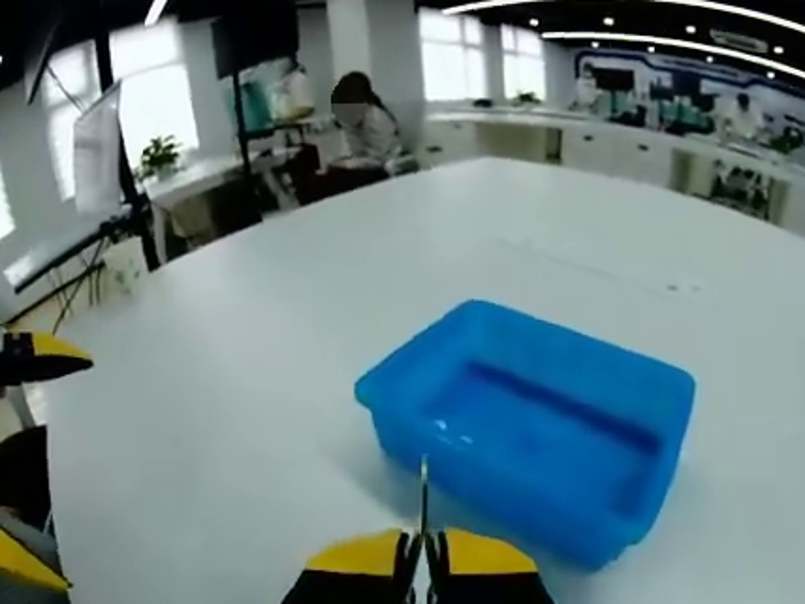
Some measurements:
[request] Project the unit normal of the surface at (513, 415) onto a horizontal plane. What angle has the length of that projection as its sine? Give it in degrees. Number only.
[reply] 1
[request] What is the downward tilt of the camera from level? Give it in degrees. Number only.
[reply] 30
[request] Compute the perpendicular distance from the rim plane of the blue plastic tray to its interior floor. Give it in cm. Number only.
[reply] 4.9
